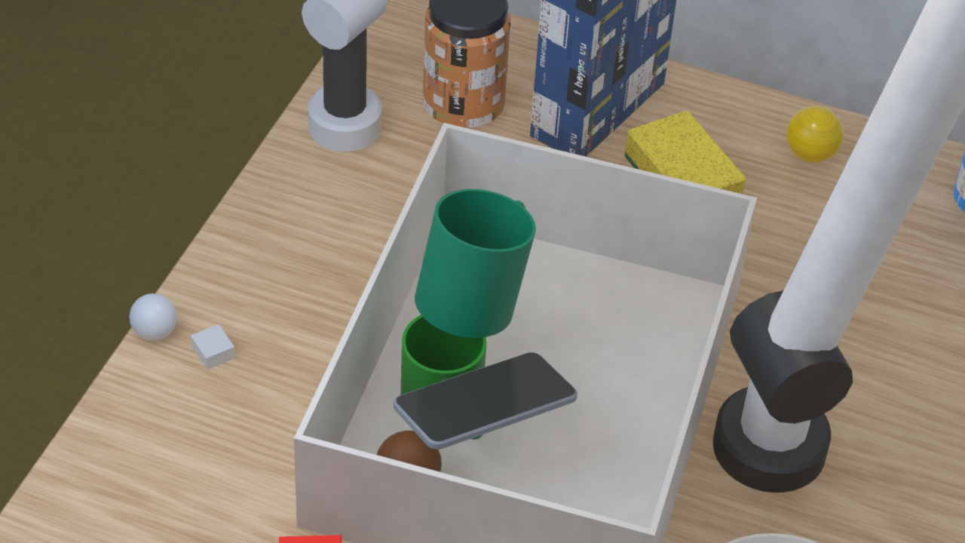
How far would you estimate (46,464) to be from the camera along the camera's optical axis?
1.78 metres

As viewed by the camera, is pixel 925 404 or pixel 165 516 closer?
pixel 165 516

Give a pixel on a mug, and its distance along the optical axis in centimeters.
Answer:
(470, 273), 173.4 centimeters

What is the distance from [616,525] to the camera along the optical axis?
1613 millimetres

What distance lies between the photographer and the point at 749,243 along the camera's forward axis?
2.00 m

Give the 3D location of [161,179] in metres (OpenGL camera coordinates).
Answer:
(-0.487, 0.140, -3.123)

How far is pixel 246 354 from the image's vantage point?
187.6 cm

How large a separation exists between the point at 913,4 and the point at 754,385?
0.70 m

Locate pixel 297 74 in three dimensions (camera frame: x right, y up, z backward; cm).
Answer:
(-29.7, 31.7, -330.3)

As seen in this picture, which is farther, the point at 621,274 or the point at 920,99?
the point at 621,274

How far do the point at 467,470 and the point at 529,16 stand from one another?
84.0 cm

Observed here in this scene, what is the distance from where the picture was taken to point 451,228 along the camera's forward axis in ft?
5.91

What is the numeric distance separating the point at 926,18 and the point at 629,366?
0.51 metres

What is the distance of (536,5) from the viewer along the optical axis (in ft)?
8.08

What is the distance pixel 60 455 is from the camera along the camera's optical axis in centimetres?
178.7

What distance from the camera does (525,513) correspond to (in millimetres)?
1638

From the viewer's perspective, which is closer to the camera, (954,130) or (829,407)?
(829,407)

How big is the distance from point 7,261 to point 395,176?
3.690 ft

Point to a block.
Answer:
[212, 346]
